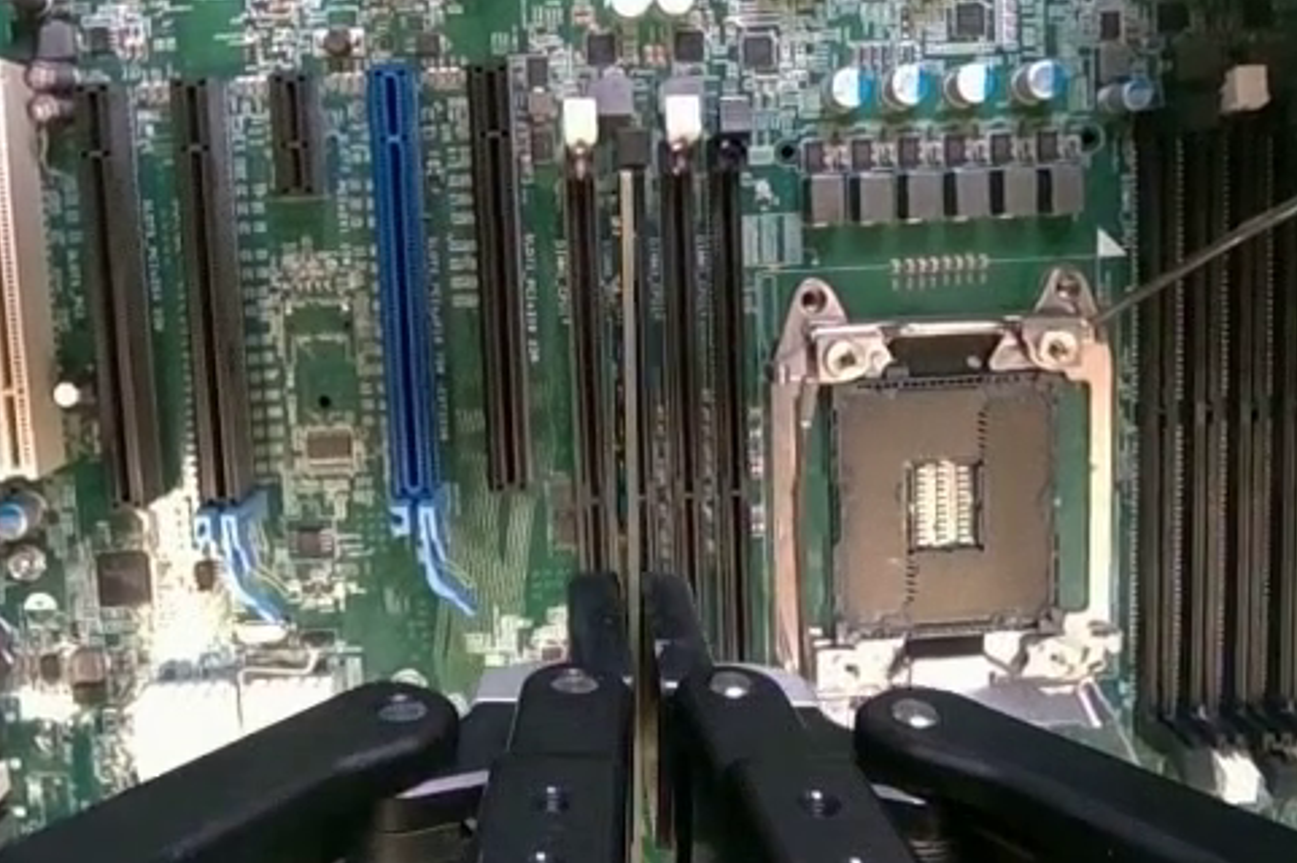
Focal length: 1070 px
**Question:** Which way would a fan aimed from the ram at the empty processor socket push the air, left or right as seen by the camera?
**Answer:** right

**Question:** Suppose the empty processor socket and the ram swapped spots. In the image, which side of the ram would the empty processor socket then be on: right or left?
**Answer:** left

